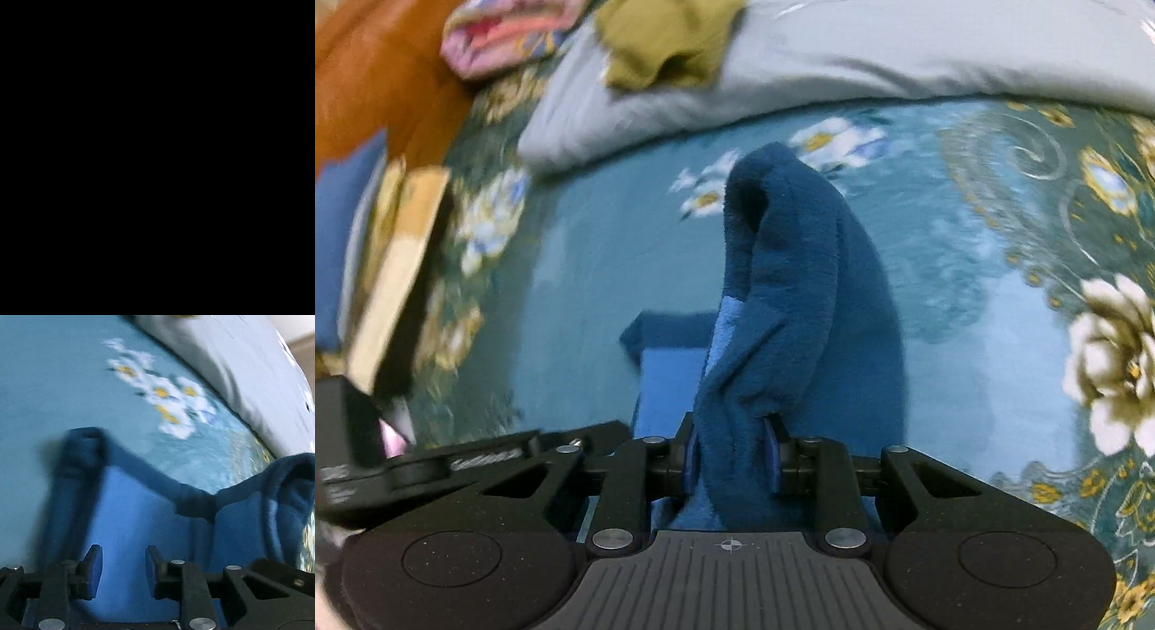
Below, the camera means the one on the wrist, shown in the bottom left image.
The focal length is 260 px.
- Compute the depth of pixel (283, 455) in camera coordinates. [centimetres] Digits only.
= 66.3
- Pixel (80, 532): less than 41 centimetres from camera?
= Yes
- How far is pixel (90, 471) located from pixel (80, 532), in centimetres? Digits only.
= 5.9
